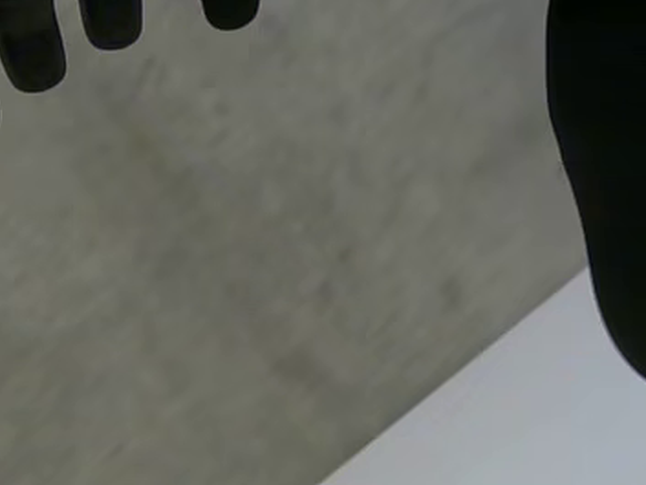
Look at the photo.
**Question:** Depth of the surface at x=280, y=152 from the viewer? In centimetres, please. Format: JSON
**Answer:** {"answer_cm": 71.8}

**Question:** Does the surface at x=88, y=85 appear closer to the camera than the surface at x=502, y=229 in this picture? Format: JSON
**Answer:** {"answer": true}

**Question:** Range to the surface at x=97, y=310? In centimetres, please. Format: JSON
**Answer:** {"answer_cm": 63.5}

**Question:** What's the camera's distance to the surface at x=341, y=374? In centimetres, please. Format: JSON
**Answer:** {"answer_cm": 70.9}

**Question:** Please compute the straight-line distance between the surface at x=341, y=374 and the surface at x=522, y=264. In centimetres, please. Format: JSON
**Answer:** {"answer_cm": 23.9}

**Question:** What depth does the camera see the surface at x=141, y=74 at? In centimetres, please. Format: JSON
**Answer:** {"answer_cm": 68.0}

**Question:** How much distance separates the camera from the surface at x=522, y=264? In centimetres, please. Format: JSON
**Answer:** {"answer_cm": 79.7}

